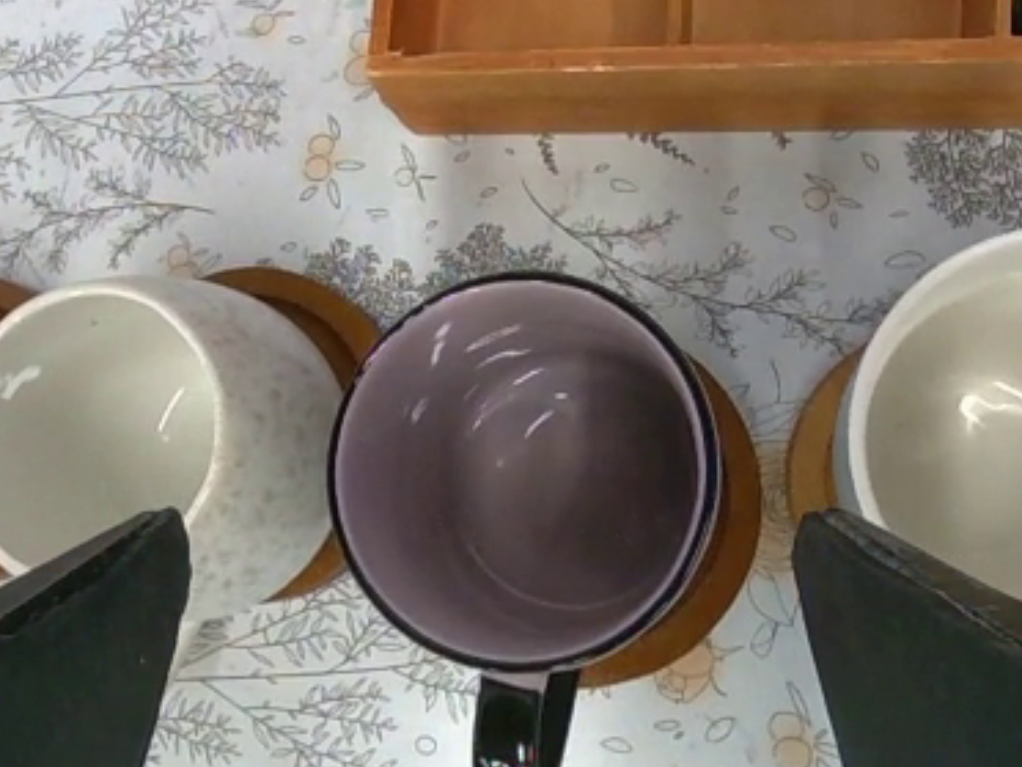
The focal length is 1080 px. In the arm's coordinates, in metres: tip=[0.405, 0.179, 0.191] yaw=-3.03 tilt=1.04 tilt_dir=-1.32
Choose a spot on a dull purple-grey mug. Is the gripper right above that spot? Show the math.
Dull purple-grey mug: at (526, 474)
Spot straight below the gripper: (636, 552)
Offset right in the picture ≈ -0.033 m
Offset up in the picture ≈ 0.024 m
Picture right, in the arm's axes = (cos(yaw), sin(yaw)) = (cos(-3.03), sin(-3.03)) = (-0.994, -0.111)
Picture up, in the arm's axes = (-sin(yaw), cos(yaw)) = (0.111, -0.994)
Move = offset right × picture right + offset up × picture up = -0.033 × (-0.994, -0.111) + 0.024 × (0.111, -0.994) = (0.035, -0.020) m
Target = tip + move = (0.405, 0.179) + (0.035, -0.020) = (0.440, 0.159) m
Length of the move = √(0.035² + (-0.020)²) = 0.040 m
Lined up (within 0.02 m)? 0.040 ≥ 0.02, so no
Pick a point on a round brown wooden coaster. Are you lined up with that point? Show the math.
Round brown wooden coaster: at (696, 622)
Spot straight below the gripper: (636, 552)
Offset right in the picture ≈ 0.016 m
Offset up in the picture ≈ -0.020 m
Picture right, in the arm's axes = (cos(yaw), sin(yaw)) = (cos(-3.03), sin(-3.03)) = (-0.994, -0.111)
Picture up, in the arm's axes = (-sin(yaw), cos(yaw)) = (0.111, -0.994)
Move = offset right × picture right + offset up × picture up = 0.016 × (-0.994, -0.111) + (-0.020) × (0.111, -0.994) = (-0.018, 0.018) m
Target = tip + move = (0.405, 0.179) + (-0.018, 0.018) = (0.387, 0.197) m
Length of the move = √((-0.018)² + 0.018²) = 0.025 m
Lined up (within 0.02 m)? 0.025 ≥ 0.02, so no
